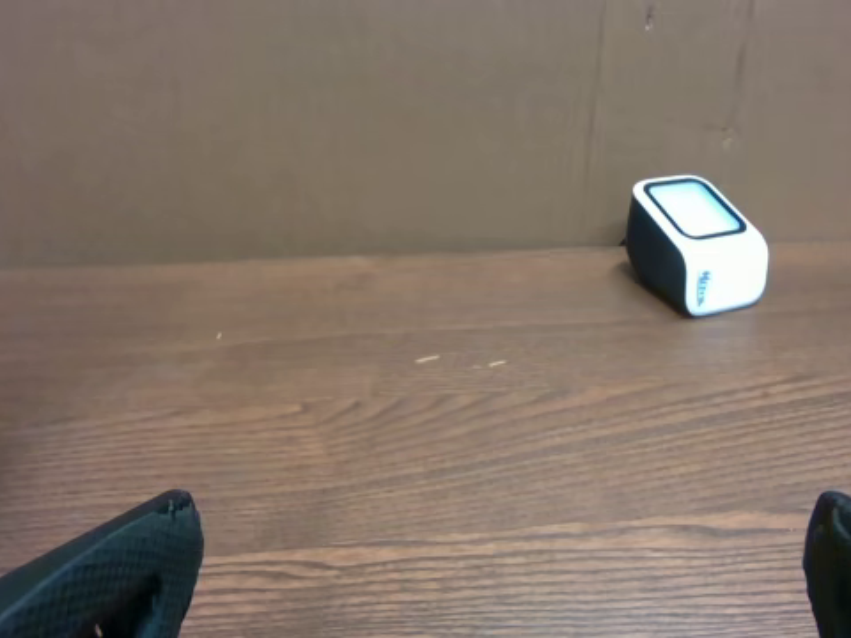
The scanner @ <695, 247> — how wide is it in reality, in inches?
4.2 inches or so.

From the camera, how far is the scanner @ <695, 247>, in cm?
It's about 48.3 centimeters away.

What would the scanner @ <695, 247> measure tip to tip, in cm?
around 14.8 centimeters

